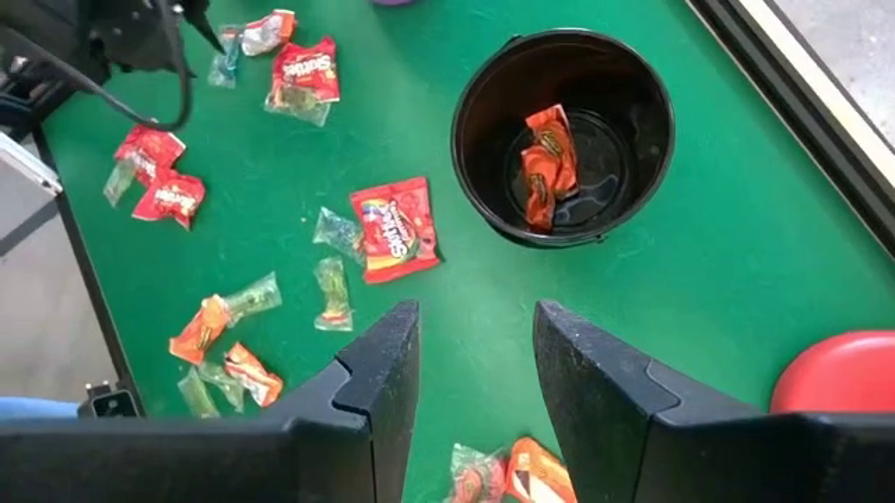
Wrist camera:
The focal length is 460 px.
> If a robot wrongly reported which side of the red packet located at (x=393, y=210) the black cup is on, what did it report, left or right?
left
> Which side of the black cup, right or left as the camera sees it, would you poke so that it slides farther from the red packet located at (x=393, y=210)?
left
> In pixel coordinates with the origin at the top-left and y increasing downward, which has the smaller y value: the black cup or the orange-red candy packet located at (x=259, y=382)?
the black cup
